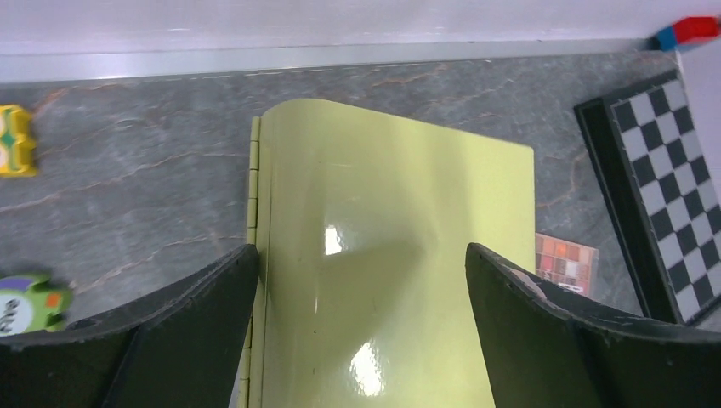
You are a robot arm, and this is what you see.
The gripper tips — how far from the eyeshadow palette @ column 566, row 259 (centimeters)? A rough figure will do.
The gap between the jaw tips and the eyeshadow palette @ column 566, row 259 is about 38 centimetres.
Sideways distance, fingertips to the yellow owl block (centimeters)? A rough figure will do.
The left/right displacement of the yellow owl block relative to the tool tip is 24 centimetres left.
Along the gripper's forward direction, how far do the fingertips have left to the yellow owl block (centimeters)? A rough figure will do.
Ignoring sideways offset, the yellow owl block is ahead of the fingertips along the approach axis by 12 centimetres.
